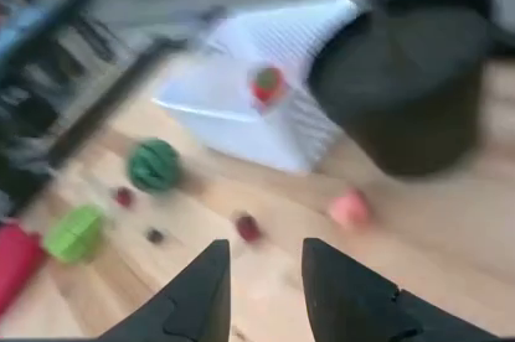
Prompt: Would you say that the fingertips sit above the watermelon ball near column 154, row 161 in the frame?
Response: no

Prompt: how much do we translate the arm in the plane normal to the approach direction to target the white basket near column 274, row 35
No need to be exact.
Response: right: 40mm, up: 54mm

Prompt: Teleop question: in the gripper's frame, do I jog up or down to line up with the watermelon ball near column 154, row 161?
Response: down

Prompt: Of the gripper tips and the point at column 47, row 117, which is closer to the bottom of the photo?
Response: the gripper tips

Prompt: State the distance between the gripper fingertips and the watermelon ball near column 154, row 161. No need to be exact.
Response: 346mm

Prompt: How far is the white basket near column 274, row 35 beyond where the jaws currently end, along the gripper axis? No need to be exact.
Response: 395mm

